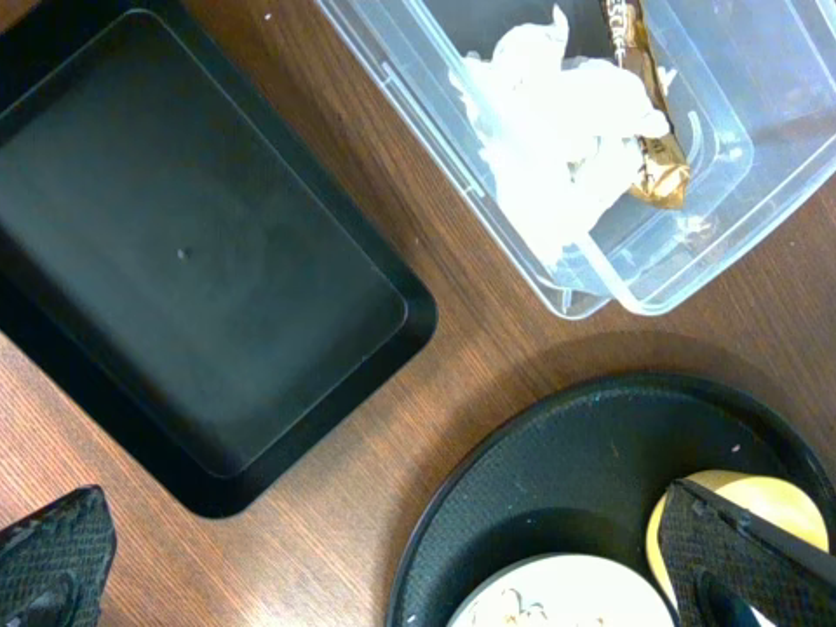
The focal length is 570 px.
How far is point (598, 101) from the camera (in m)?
0.339
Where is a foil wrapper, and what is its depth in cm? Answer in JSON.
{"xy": [659, 188], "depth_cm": 36.7}
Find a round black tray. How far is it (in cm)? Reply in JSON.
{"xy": [554, 490], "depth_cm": 39.8}
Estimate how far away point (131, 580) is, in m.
0.356
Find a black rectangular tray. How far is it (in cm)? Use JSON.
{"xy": [94, 176], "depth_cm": 33.3}
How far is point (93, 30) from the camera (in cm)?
32.4
